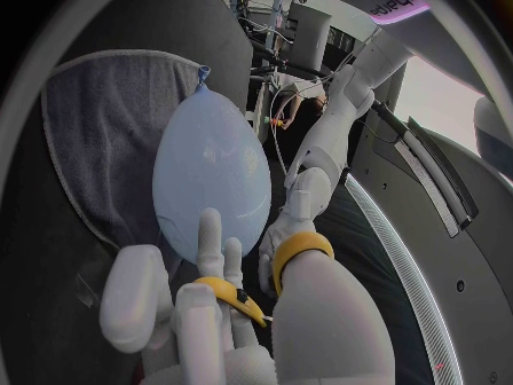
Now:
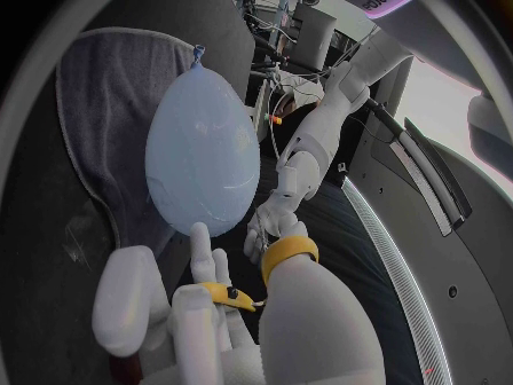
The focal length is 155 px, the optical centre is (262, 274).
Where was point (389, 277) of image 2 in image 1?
[397, 274]
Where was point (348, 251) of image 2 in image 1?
[355, 251]
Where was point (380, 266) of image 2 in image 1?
[388, 263]
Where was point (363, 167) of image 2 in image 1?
[366, 163]
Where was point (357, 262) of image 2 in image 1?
[365, 262]
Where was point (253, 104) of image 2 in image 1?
[253, 109]
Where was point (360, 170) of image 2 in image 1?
[362, 166]
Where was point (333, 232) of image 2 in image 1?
[339, 232]
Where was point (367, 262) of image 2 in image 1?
[374, 261]
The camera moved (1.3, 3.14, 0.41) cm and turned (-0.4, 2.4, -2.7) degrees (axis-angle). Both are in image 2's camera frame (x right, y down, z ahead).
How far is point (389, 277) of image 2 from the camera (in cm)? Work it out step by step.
In image 1: (397, 274)
Lens distortion: too large to triangulate
Depth by eye ≈ 137.6 cm
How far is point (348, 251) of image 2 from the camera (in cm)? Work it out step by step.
In image 1: (355, 251)
Lens distortion: too large to triangulate
Depth by eye ≈ 139.3 cm
